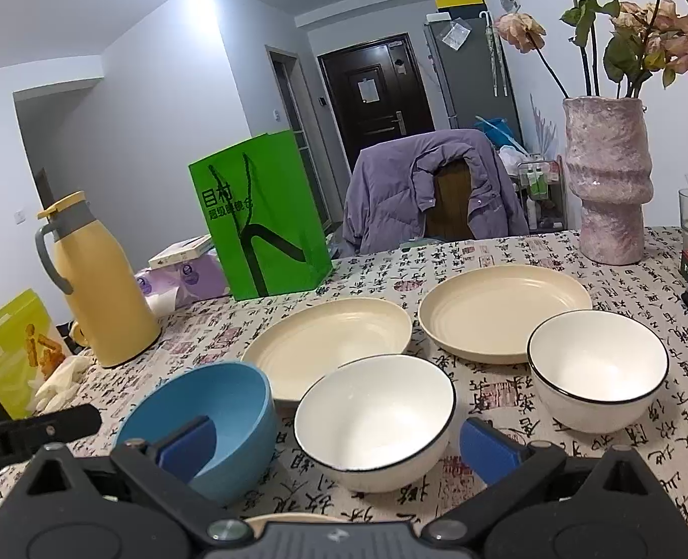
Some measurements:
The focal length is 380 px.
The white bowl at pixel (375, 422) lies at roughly 11 in from the camera.
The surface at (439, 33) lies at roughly 98 in from the camera.
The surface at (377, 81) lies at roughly 172 in from the camera.
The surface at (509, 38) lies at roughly 17 in from the camera.
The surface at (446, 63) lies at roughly 102 in from the camera.
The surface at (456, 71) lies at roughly 102 in from the camera.
